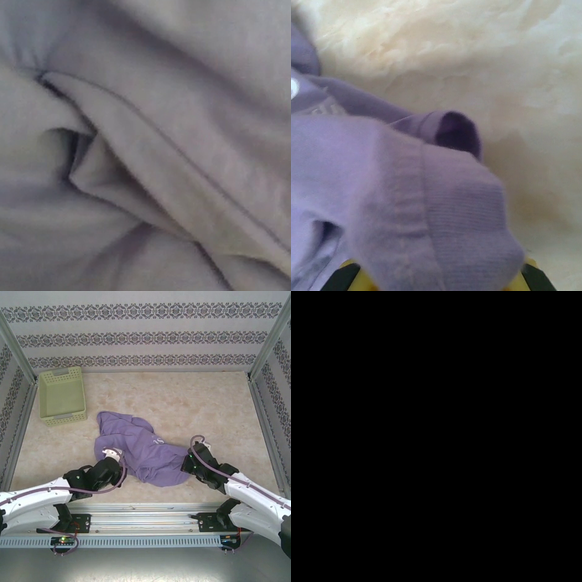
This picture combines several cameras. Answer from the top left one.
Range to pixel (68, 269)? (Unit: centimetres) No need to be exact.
About 16 centimetres from the camera.
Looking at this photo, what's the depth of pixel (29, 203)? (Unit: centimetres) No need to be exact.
It's 16 centimetres away.
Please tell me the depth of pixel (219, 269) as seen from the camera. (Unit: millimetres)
Looks like 153 millimetres.
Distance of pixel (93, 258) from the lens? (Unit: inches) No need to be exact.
About 6 inches.
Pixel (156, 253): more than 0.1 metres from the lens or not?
Yes.
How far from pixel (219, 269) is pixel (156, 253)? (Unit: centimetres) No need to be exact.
Estimated: 2 centimetres.
